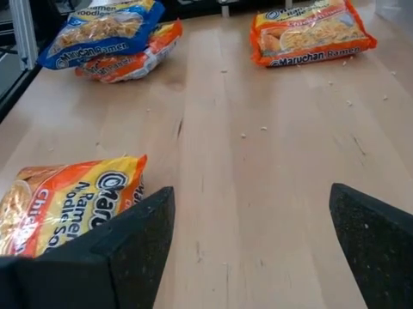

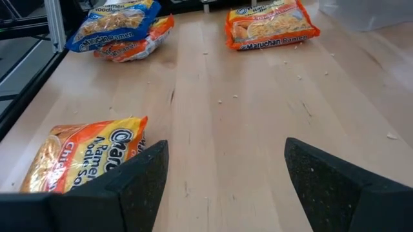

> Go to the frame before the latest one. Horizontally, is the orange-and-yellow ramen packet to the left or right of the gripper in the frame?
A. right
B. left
A
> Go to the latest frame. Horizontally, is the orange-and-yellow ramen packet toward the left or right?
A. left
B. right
B
